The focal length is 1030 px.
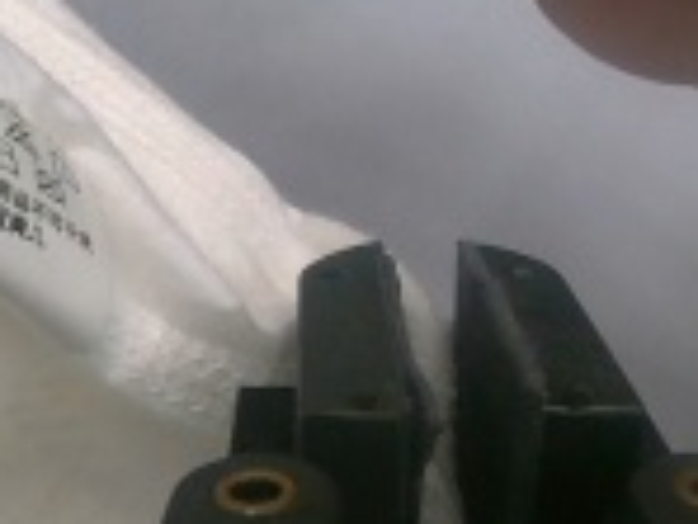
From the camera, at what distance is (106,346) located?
0.117 metres

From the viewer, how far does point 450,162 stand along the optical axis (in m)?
0.254

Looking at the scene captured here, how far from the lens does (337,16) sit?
0.892 feet

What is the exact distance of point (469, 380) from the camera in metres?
0.106

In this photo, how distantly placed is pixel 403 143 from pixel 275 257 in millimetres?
122

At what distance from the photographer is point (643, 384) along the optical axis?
233mm

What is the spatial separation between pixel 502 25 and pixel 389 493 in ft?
0.773

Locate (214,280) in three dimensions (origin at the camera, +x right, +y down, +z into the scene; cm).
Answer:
(-1.6, 0.2, 12.3)

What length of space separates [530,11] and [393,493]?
0.248 m

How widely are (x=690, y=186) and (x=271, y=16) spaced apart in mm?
122

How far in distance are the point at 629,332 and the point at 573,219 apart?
3.3cm

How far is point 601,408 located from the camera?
8.1cm

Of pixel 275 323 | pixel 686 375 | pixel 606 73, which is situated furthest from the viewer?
pixel 606 73

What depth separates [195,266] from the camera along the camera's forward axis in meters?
0.123

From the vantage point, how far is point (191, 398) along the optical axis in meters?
0.119

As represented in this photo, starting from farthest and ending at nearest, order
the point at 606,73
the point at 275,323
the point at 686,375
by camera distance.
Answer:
the point at 606,73 → the point at 686,375 → the point at 275,323

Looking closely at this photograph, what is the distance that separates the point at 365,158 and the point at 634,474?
0.173 meters

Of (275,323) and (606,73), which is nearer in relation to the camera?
(275,323)

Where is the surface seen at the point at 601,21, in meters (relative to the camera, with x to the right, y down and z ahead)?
(0.041, -0.039, 0.173)

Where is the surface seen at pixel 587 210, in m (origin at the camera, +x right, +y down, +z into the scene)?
(0.060, -0.013, 0.262)

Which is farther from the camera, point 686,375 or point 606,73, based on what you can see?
point 606,73

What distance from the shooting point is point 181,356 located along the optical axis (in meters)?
0.121
